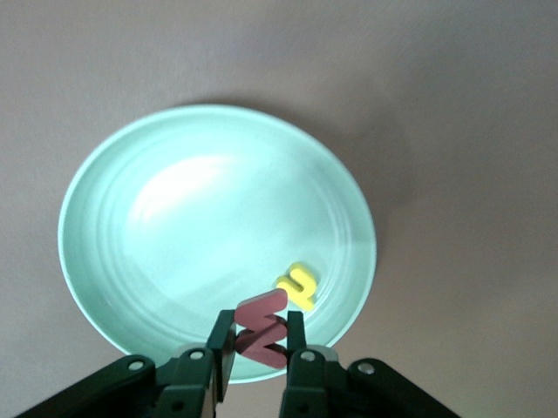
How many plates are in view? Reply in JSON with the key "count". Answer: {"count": 1}
what is distance of the spot at (403, 103) to the camera
I need it in centimetres. No need to be exact. Answer: 21
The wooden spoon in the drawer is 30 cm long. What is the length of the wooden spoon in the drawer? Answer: 30 cm
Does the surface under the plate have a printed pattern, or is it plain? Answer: It looks plain, with no printed pattern.
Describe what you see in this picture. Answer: Your black gripper holds a pink, zigzag-shaped piece over a light turquoise plate with a small yellow piece on it, all on a plain greyish surface.
